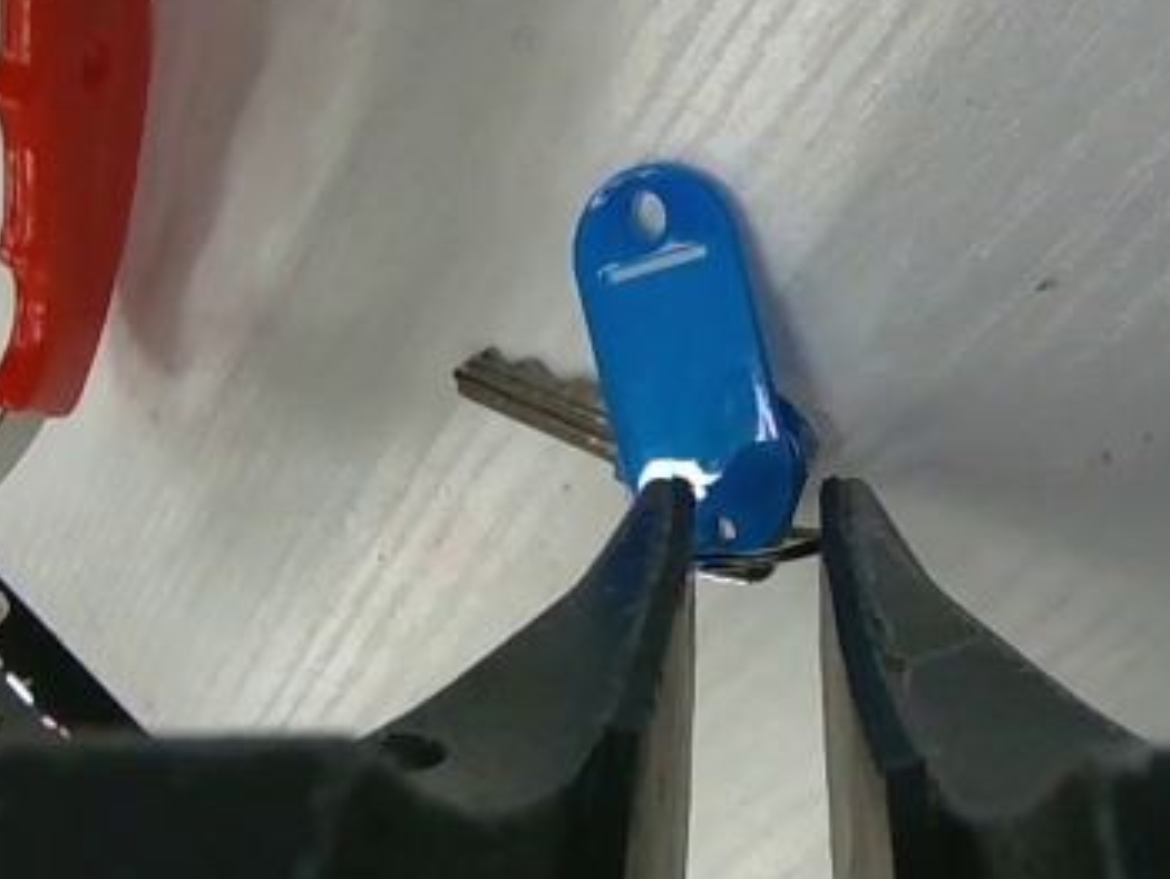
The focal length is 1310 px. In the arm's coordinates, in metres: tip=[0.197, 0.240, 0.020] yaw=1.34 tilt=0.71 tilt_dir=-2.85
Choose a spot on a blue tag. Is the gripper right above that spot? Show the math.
Blue tag: at (700, 416)
Where the gripper would land: (775, 491)
Offset right in the picture ≈ -0.009 m
Offset up in the picture ≈ 0.008 m
Picture right, in the arm's axes = (cos(yaw), sin(yaw)) = (cos(1.34), sin(1.34)) = (0.229, 0.973)
Picture up, in the arm's axes = (-sin(yaw), cos(yaw)) = (-0.973, 0.229)
Move = offset right * picture right + offset up * picture up = -0.009 * (0.229, 0.973) + 0.008 * (-0.973, 0.229) = (-0.010, -0.007) m
Goal = tip + move = (0.197, 0.240) + (-0.010, -0.007) = (0.187, 0.233) m
Length of the move = sqrt((-0.010)^2 + (-0.007)^2) = 0.012 m
Lined up (within 0.02 m)? 0.012 < 0.02, so yes
